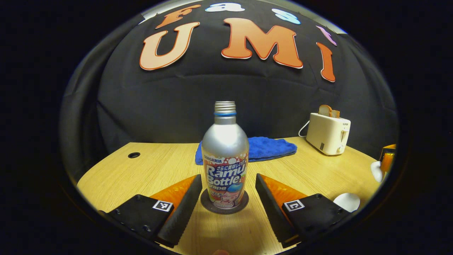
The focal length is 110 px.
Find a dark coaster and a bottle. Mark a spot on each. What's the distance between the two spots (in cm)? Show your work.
Dark coaster: at (225, 211), depth: about 13.9 cm
Bottle: at (225, 159), depth: about 11.2 cm
Offset across the image: about 11.6 cm
Depth offset = 13.9 - 11.2 = 2.7 cm
Total distance = sqrt(offset across the image^2 + depth offset^2) = sqrt(11.6^2 + 2.7^2) = 11.9 cm
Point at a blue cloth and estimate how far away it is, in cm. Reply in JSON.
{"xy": [263, 148], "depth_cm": 34.5}
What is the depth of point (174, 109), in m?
0.391
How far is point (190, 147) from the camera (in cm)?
41.6
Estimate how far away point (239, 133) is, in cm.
12.0
